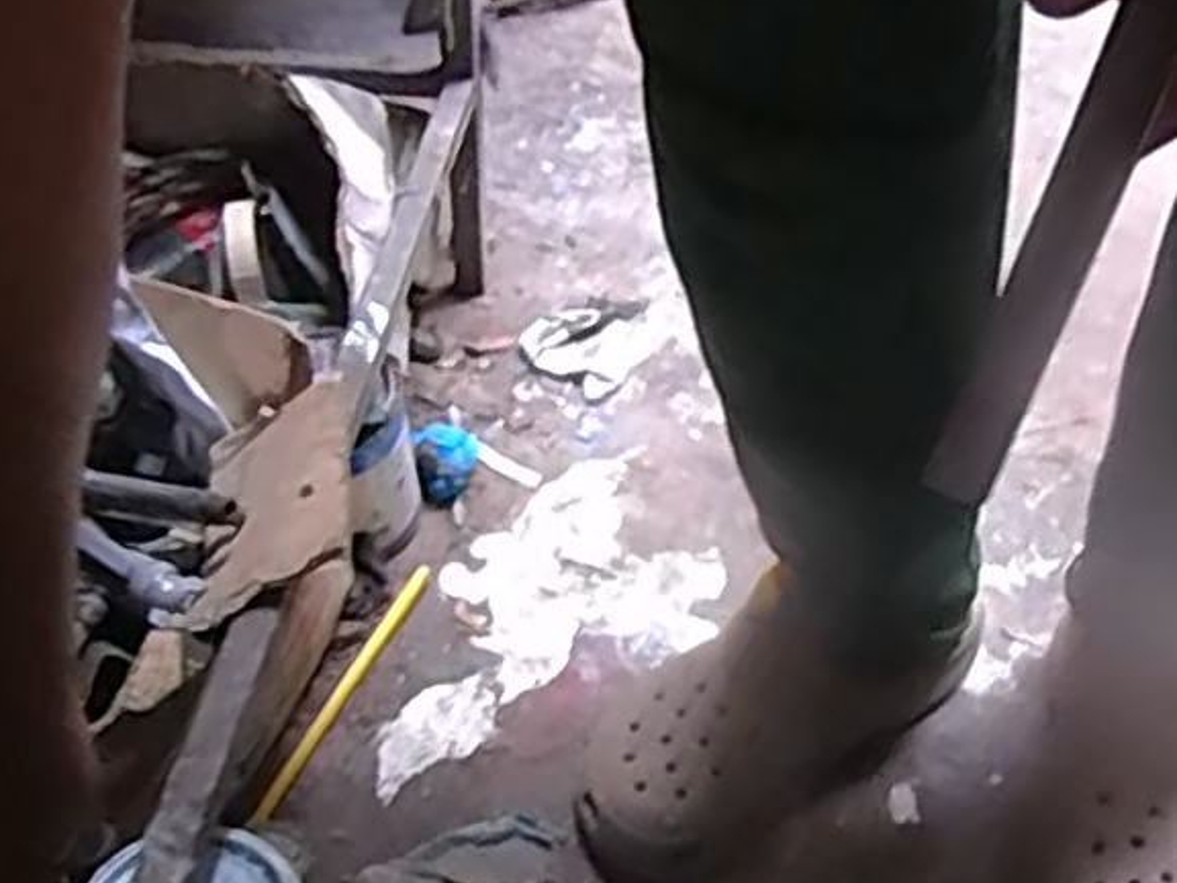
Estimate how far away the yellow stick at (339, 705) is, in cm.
80.7
